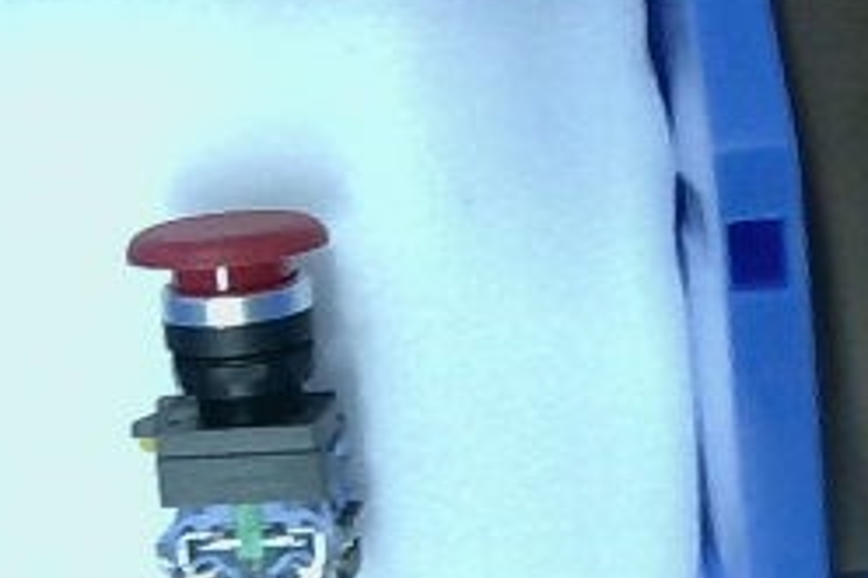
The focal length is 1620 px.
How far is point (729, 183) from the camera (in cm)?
22.5
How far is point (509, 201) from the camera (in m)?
0.33
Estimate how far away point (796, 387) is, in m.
0.23
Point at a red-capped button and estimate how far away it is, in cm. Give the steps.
Pixel: (232, 253)
Endpoints: (131, 260), (319, 246)
Size in pixels = sqrt((319 - 131)^2 + (260 - 246)^2) = 189 px
Physical size: about 3.5 cm
Distance = focal length * physical size / size in pixels = 1620 * 3.5 / 189 = 30.0 cm
